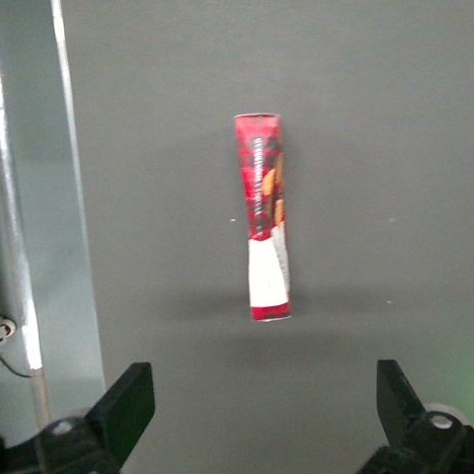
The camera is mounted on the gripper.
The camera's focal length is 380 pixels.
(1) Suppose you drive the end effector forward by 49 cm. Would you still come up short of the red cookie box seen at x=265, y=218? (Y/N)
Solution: N
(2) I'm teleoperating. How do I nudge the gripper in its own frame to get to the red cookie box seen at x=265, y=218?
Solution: left by 1.1 cm, then up by 3.9 cm, then forward by 22.8 cm
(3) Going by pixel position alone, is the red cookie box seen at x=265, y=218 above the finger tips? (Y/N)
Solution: Y
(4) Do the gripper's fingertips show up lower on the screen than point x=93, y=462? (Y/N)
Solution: N
